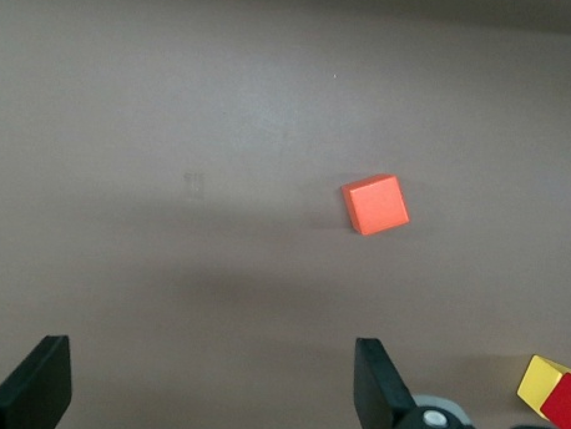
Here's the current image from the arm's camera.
To grasp the orange cube @ (374, 201), what opening width is needed? Give it in mm. No need to be exact.
54 mm
